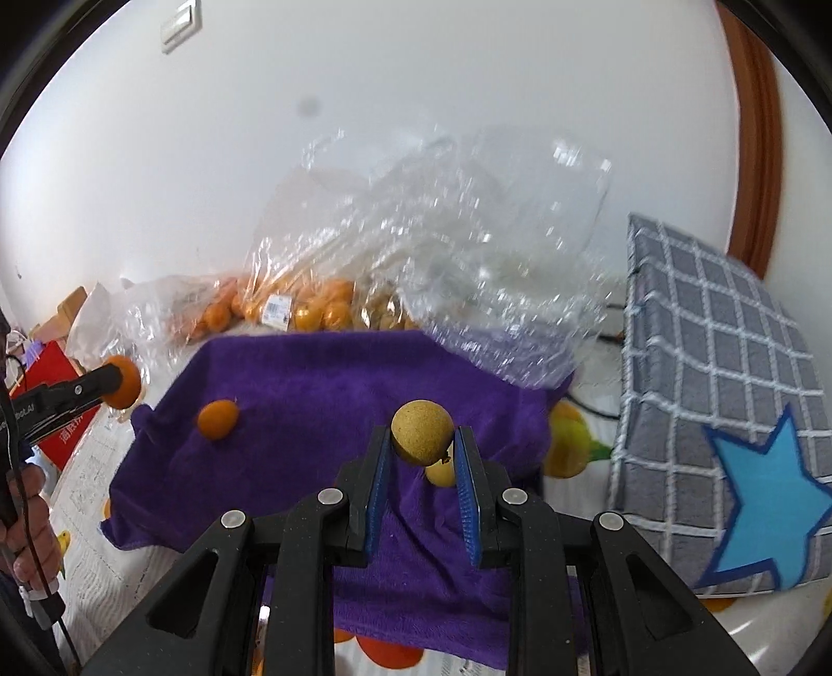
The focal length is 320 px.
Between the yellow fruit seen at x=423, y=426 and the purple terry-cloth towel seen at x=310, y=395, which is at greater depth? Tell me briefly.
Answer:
Looks like the purple terry-cloth towel.
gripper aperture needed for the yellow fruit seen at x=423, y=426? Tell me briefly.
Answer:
2.3cm or so.
